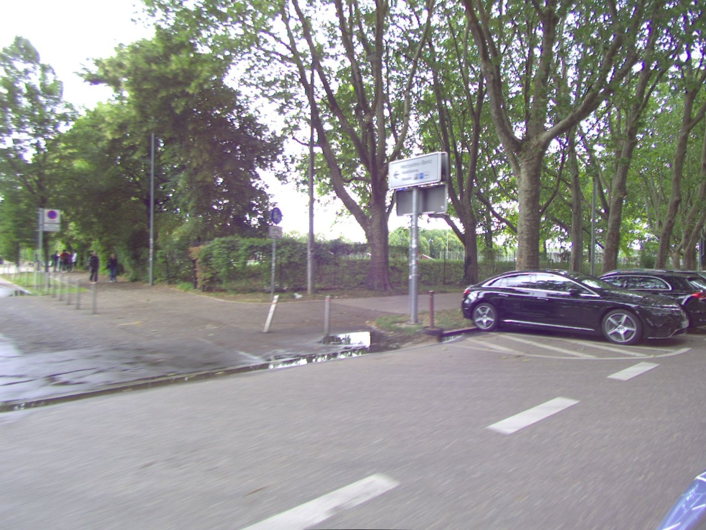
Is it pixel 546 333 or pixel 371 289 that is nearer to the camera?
pixel 546 333

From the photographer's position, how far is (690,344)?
8249 mm

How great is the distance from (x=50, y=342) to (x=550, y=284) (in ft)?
37.7

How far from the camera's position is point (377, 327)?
1098 centimetres

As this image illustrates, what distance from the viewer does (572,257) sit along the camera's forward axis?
34.7 meters

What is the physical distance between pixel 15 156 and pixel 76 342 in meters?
15.9

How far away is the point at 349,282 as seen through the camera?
66.5 ft

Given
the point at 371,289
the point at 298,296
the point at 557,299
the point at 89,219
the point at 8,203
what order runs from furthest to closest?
1. the point at 89,219
2. the point at 8,203
3. the point at 371,289
4. the point at 298,296
5. the point at 557,299

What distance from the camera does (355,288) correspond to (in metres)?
19.0

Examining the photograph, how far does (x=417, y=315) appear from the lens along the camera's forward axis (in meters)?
12.6

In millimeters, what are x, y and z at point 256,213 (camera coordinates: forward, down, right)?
(22427, -2539, -4918)

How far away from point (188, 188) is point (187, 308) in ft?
27.5

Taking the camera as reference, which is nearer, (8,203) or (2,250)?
(8,203)

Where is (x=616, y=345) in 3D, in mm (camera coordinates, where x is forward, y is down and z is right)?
(8451, 1493, 5114)

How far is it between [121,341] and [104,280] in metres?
19.5

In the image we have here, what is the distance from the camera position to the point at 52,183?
68.2 feet

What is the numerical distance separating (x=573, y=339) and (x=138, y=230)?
25554 mm

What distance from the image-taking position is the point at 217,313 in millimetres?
12465

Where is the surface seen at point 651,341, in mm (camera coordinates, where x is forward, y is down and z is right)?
(8796, 1477, 6045)

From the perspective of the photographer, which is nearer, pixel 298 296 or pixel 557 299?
pixel 557 299

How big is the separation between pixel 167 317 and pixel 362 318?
206 inches

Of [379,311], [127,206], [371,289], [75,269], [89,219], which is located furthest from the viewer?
[75,269]

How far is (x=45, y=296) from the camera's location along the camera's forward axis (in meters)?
17.0
